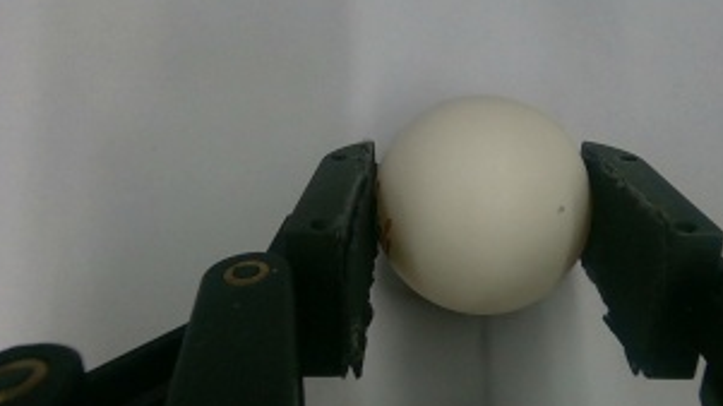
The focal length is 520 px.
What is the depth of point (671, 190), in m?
0.078
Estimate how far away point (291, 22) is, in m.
0.130
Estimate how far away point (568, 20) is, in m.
0.128
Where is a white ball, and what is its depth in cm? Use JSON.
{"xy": [484, 176], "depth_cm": 7.7}
